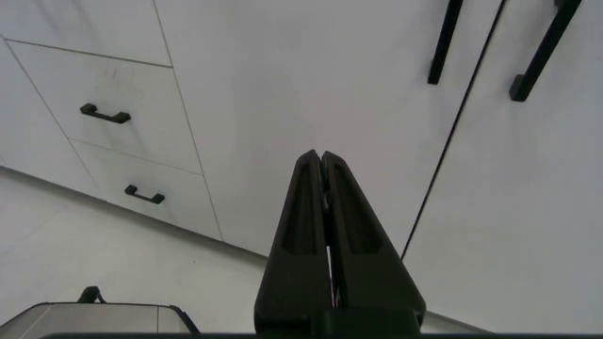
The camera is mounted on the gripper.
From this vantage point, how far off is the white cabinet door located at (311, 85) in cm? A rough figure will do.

around 37 cm

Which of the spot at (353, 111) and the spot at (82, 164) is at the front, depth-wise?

the spot at (353, 111)

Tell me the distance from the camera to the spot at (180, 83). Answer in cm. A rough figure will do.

around 46 cm

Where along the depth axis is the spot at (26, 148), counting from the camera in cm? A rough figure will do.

around 82 cm

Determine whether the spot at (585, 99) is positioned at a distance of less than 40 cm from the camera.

yes

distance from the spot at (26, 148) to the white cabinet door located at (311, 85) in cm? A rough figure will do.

around 88 cm

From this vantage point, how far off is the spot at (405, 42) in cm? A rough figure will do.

around 30 cm

